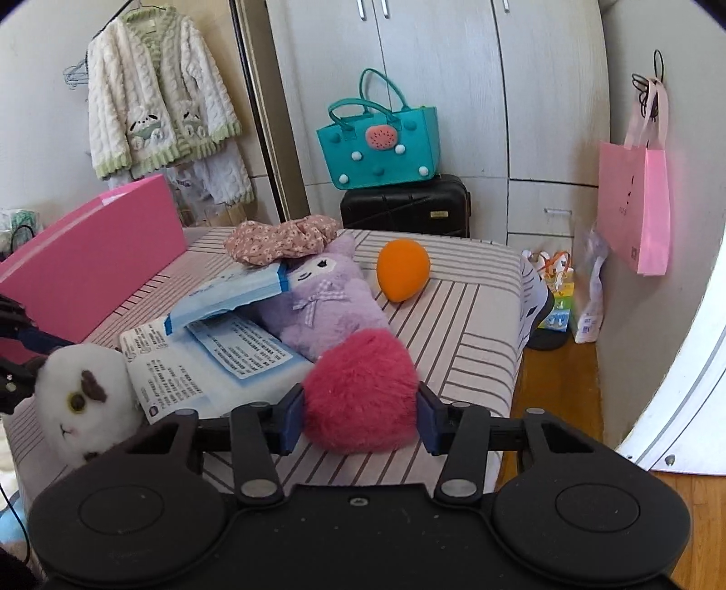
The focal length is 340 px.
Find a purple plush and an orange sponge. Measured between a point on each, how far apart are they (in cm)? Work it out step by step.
Purple plush: at (327, 299), depth ≈ 19.9 cm
Orange sponge: at (402, 269), depth ≈ 23.1 cm
Offset across the image ≈ 5.3 cm
Depth offset = 23.1 - 19.9 = 3.2 cm
Distance = √(offset across the image² + depth offset²) = √(5.3² + 3.2²) = 6.2 cm
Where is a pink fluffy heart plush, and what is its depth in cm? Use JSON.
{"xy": [363, 390], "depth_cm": 13.2}
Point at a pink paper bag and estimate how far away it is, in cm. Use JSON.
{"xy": [635, 209], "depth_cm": 49.1}
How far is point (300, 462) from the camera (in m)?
0.15
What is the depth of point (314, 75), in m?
0.87
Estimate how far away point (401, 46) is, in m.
0.75
